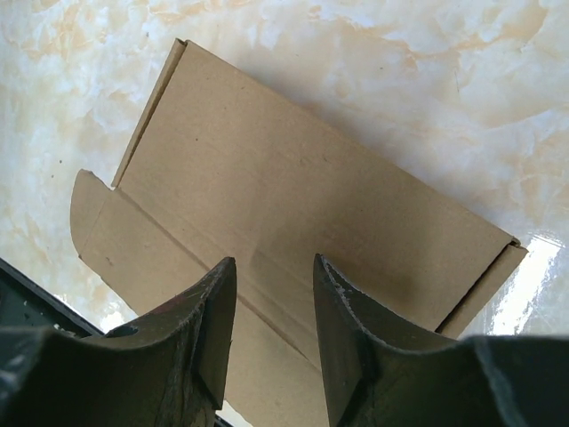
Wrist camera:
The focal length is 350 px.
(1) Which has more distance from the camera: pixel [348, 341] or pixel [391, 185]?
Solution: It's pixel [391, 185].
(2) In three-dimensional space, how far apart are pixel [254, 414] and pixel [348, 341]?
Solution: Just about 12 centimetres.
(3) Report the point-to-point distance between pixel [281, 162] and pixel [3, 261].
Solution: About 32 centimetres.
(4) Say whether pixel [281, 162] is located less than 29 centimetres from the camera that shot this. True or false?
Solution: true
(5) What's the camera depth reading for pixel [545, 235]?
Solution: I'd estimate 16 centimetres.
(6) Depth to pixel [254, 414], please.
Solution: About 17 centimetres from the camera.
